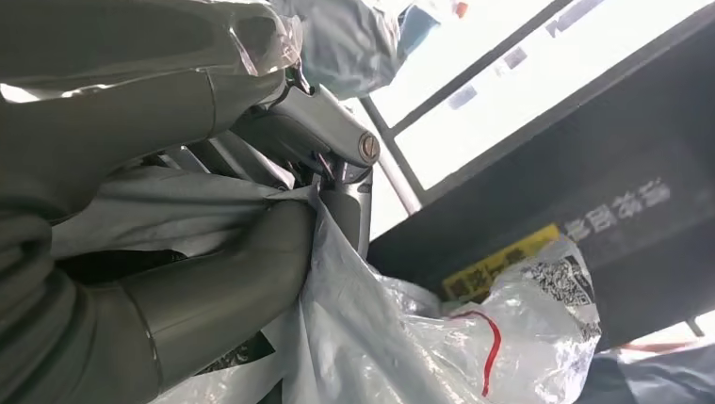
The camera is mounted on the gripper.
what is distance between pixel (308,56) and pixel (383,70)
[millimetres] Number only. 55
Give the depth of pixel (426,280) relative to the camera. [millimetres] Number only. 322
What's the distance from my viewpoint to pixel (308,56) in millimetres? Number only. 291
Distance, pixel (310,62) to pixel (316,29) in millimetres? Number only. 22
please estimate depth for pixel (310,62)
[millimetres] Number only. 295
What is the distance between the camera and pixel (316,29) in millimetres? Number only. 285
distance from camera to pixel (383,70) in millimetres? Number only. 302
